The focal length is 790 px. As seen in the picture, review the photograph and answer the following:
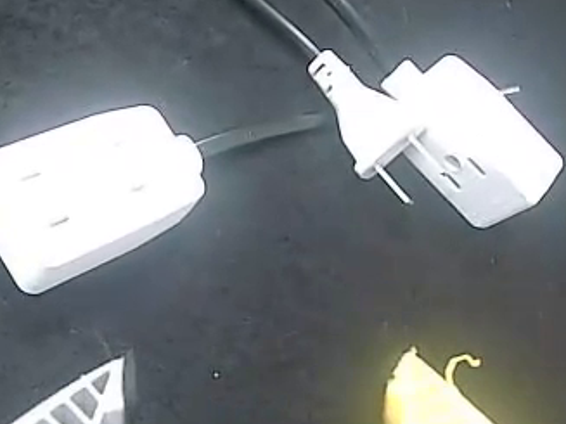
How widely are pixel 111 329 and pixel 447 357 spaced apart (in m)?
0.099

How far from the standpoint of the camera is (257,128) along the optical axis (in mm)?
228

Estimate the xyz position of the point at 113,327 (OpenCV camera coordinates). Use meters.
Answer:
(-0.040, 0.028, 0.184)

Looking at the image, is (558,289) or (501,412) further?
(558,289)

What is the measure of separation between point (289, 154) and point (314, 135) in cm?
1.2

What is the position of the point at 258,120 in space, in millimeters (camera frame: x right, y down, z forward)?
(-7, -27, 232)

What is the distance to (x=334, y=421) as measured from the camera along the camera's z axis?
201 mm

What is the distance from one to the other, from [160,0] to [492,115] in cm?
10.2

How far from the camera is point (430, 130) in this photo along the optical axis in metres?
0.237

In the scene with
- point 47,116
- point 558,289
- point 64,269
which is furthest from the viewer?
point 558,289

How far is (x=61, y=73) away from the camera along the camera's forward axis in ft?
0.683

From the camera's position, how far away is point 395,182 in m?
0.243

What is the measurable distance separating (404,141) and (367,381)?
71 mm

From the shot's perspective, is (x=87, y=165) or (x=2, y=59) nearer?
(x=87, y=165)

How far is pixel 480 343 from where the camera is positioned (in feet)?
0.774

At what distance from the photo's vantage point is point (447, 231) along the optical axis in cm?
24.9

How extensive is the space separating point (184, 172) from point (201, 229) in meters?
0.022

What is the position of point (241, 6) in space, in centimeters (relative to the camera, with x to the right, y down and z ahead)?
(-1.3, -6.3, 24.9)

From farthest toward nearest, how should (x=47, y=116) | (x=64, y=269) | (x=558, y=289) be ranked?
(x=558, y=289)
(x=47, y=116)
(x=64, y=269)

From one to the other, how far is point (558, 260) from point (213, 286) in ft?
0.414

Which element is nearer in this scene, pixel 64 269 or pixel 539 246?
pixel 64 269

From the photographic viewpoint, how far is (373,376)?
0.213m

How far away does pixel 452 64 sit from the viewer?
0.773 ft
